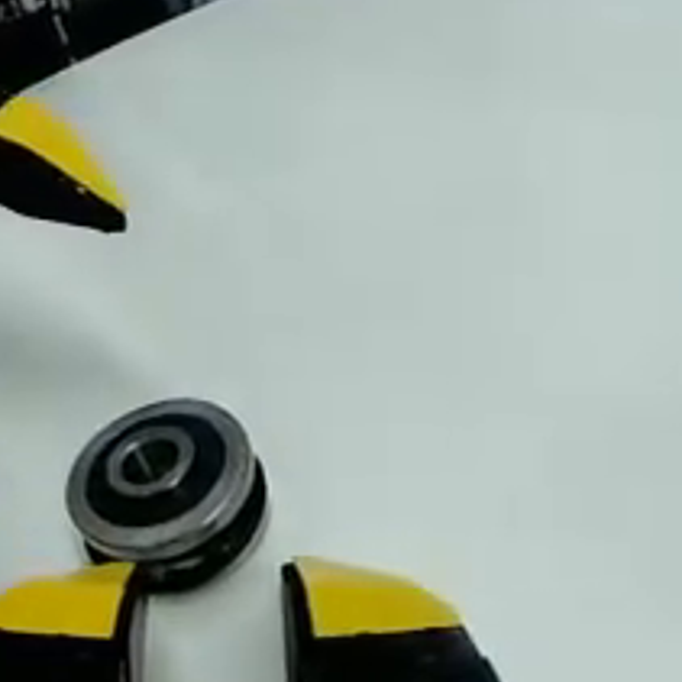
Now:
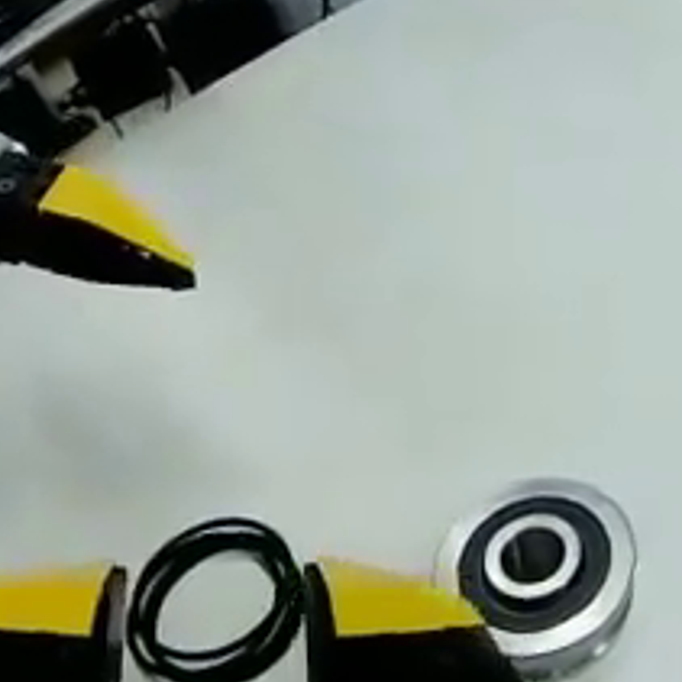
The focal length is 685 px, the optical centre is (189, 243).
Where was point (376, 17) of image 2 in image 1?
[226, 17]
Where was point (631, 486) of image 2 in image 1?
[284, 432]
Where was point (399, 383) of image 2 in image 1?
[113, 330]
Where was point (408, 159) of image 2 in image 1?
[196, 142]
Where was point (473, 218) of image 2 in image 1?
[229, 194]
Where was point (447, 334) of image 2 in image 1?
[168, 291]
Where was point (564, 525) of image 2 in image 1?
[177, 447]
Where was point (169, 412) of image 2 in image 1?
out of view
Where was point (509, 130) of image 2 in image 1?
[294, 120]
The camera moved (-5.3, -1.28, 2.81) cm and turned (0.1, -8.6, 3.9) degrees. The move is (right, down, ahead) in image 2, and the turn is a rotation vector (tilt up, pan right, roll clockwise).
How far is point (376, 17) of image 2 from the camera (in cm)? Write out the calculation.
Same point in image 1: (226, 17)
Lens distortion: too large to triangulate
Estimated depth ≈ 54.7 cm
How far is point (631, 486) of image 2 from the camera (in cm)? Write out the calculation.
Same point in image 1: (284, 432)
Lens distortion: too large to triangulate
Estimated depth ≈ 12.9 cm
